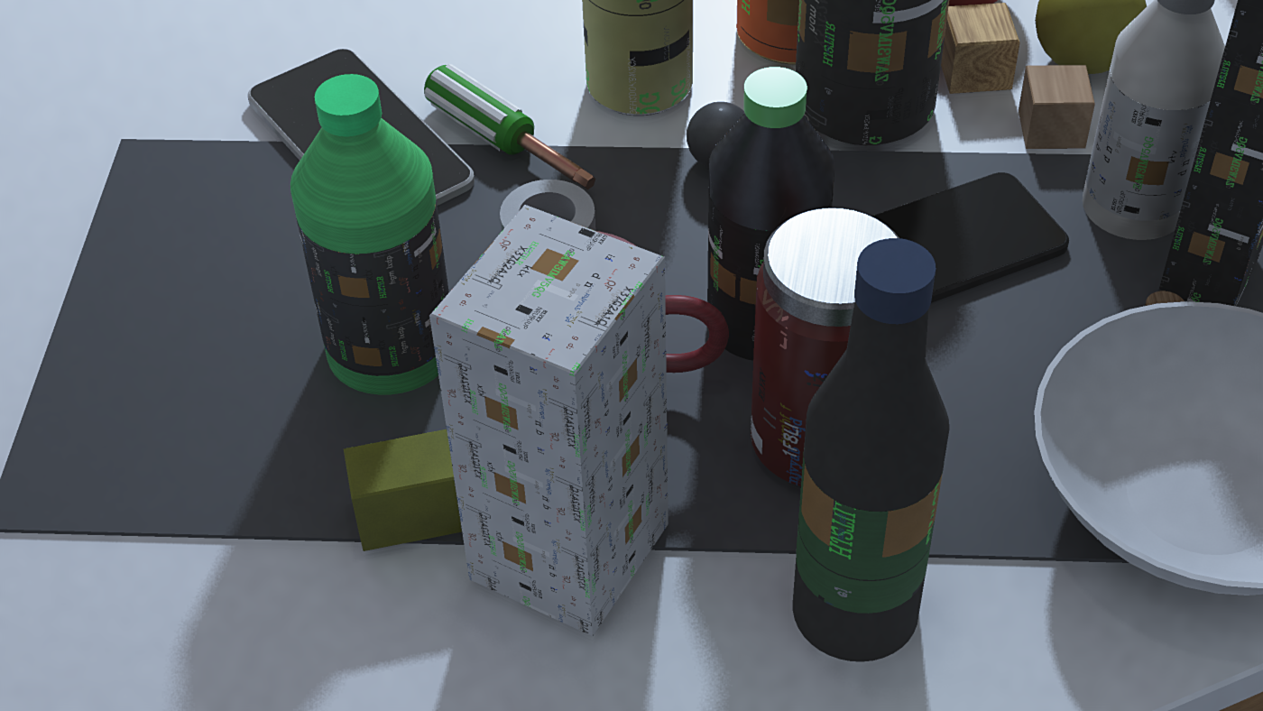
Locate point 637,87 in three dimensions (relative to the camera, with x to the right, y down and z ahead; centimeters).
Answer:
(0.4, -16.0, 109.9)

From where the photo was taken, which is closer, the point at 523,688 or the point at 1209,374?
the point at 523,688

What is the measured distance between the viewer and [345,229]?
880 millimetres

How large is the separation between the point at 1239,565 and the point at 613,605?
0.300m

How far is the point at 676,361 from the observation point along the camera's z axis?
0.950 m

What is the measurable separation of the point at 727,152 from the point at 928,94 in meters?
0.223

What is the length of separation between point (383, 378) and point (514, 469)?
0.184 m

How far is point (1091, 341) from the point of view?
0.923 m

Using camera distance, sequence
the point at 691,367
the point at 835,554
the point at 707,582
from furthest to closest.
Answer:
1. the point at 691,367
2. the point at 707,582
3. the point at 835,554

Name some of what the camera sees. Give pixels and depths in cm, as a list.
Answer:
- bottle [370, 241]: 88.6 cm
- box [557, 413]: 75.1 cm

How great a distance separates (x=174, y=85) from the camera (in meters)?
1.150

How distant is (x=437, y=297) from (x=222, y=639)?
0.665 feet

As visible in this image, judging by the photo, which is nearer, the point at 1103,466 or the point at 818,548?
the point at 818,548

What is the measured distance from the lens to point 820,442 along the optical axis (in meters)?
0.762

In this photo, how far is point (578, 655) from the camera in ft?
2.824

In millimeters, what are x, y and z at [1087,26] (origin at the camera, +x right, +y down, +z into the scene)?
(271, -195, 1090)

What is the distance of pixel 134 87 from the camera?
114.9 centimetres

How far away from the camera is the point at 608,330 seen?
0.742 metres
